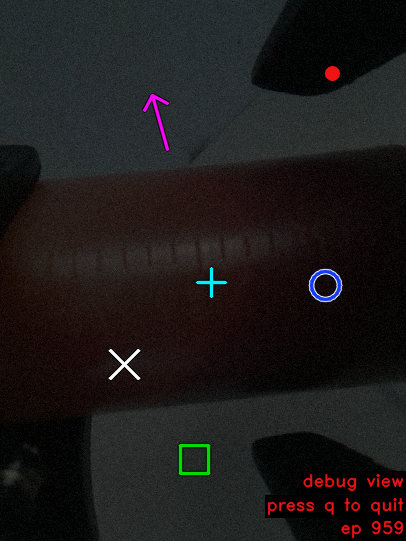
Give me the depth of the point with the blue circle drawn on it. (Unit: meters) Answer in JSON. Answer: {"estimate_m": 0.078}
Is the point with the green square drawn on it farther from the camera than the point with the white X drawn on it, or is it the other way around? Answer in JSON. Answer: {"estimate": "point with the green square drawn on it"}
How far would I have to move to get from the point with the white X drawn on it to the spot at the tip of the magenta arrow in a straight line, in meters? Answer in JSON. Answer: {"estimate_m": 0.415}
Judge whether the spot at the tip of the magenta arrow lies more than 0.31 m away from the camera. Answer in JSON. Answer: {"estimate": true}
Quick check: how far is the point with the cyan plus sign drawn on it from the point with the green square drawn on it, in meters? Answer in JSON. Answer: {"estimate_m": 0.367}
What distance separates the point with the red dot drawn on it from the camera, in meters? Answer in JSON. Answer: {"estimate_m": 0.088}
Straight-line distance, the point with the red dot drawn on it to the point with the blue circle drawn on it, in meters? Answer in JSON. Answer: {"estimate_m": 0.046}
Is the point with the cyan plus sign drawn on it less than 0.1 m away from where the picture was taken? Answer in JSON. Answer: {"estimate": true}
